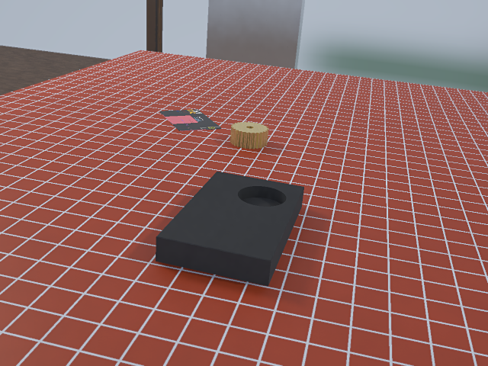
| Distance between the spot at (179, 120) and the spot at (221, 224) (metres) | 0.31 |
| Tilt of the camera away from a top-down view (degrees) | 67 |
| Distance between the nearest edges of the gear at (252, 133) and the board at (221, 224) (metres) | 0.12 |
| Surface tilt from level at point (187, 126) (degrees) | 0 |
